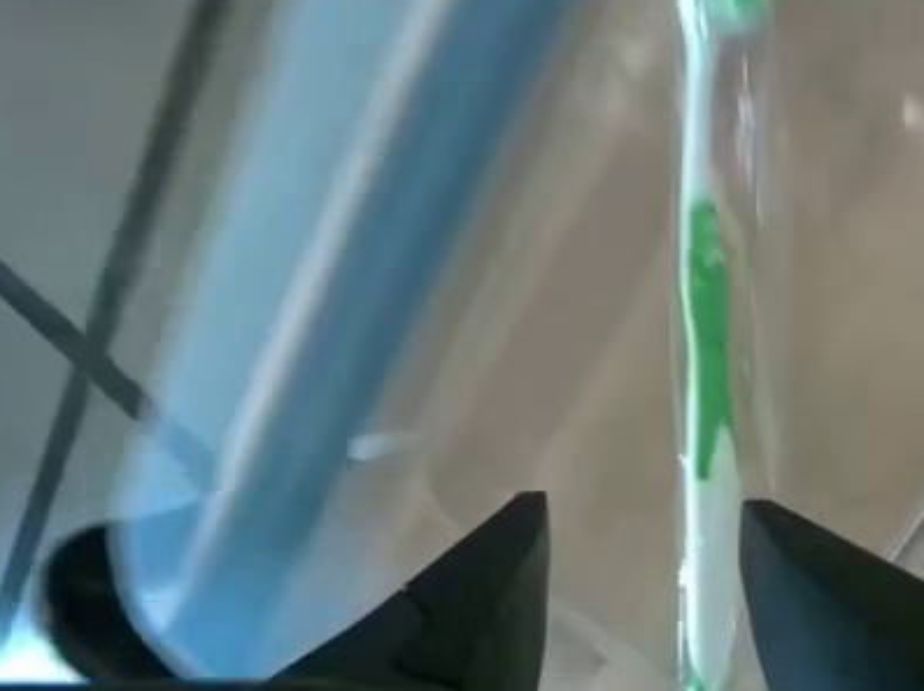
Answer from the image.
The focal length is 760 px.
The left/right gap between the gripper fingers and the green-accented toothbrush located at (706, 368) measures 2.1 centimetres right.
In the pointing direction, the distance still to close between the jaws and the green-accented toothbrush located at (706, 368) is 7.6 centimetres.
